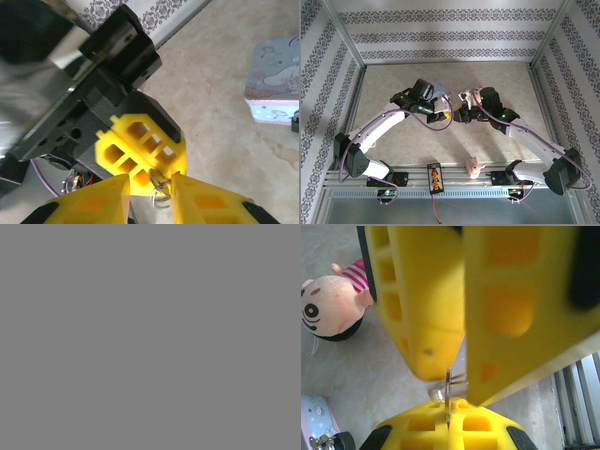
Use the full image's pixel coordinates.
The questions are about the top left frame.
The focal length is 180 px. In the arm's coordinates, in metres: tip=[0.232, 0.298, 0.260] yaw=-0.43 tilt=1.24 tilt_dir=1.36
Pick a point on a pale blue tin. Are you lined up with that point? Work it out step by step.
Pale blue tin: at (275, 79)
Going straight down, the gripper lands at: (161, 189)
Offset right in the picture ≈ 0.120 m
Offset up in the picture ≈ 0.183 m
Picture right, in the arm's axes = (cos(yaw), sin(yaw)) = (cos(-0.43), sin(-0.43)) = (0.909, -0.417)
Picture up, in the arm's axes = (-sin(yaw), cos(yaw)) = (0.417, 0.909)
Move = offset right × picture right + offset up × picture up = 0.120 × (0.909, -0.417) + 0.183 × (0.417, 0.909) = (0.185, 0.116) m
Target = tip + move = (0.232, 0.298) + (0.185, 0.116) = (0.417, 0.414) m
Length of the move = √(0.185² + 0.116²) = 0.218 m
Lined up (within 0.02 m)? 0.218 ≥ 0.02, so no
